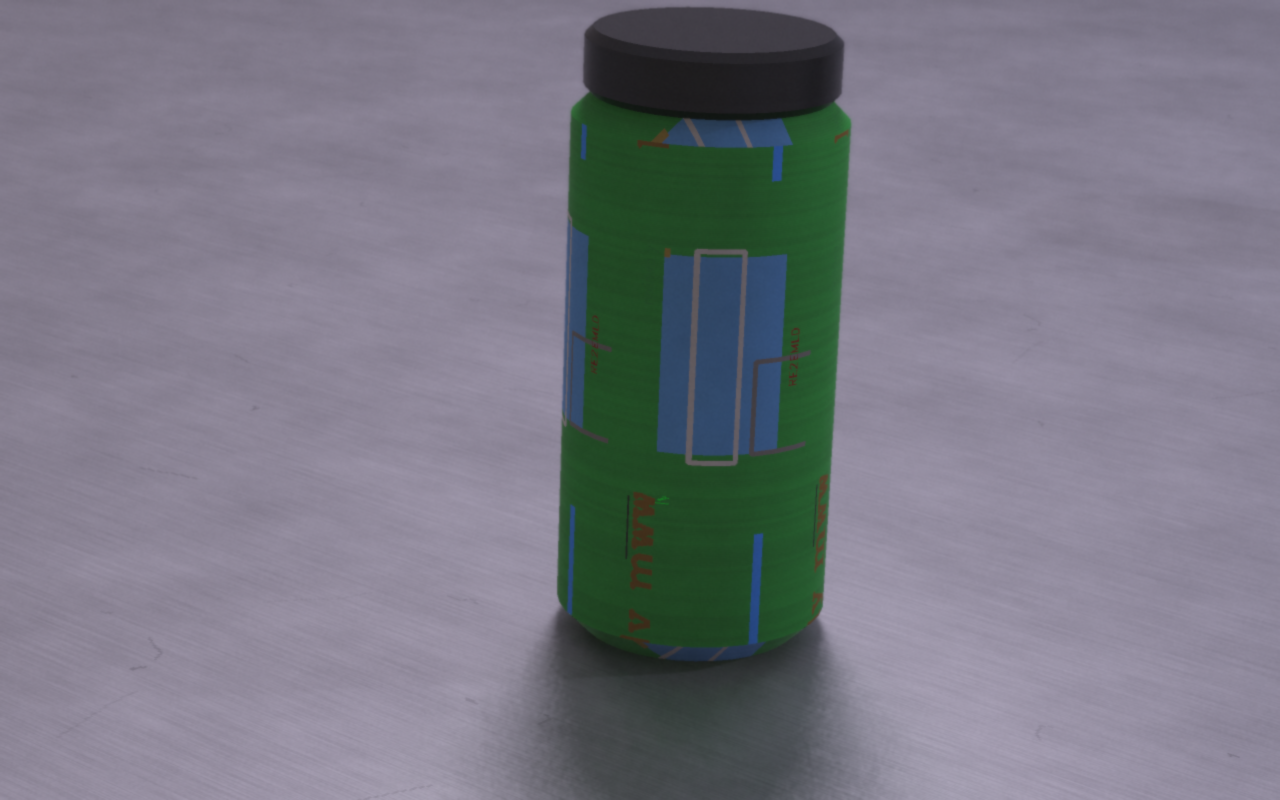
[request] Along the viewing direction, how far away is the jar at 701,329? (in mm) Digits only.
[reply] 644
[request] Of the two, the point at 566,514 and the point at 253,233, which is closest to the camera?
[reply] point at 566,514
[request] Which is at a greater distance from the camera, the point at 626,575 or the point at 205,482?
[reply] point at 205,482
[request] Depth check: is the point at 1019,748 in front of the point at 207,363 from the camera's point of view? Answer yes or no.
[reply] yes
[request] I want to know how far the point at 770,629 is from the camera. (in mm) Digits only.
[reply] 672
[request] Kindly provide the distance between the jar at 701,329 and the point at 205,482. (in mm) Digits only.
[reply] 192
